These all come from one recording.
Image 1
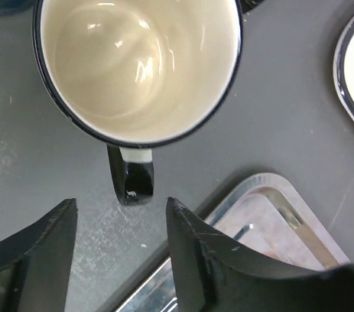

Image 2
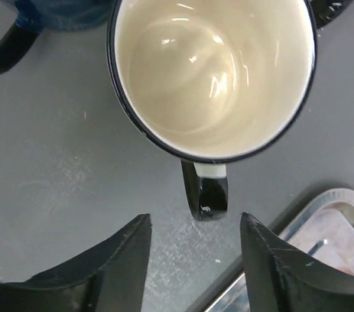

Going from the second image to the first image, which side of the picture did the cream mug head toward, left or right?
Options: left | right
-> left
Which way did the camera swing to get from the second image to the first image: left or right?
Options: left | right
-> right
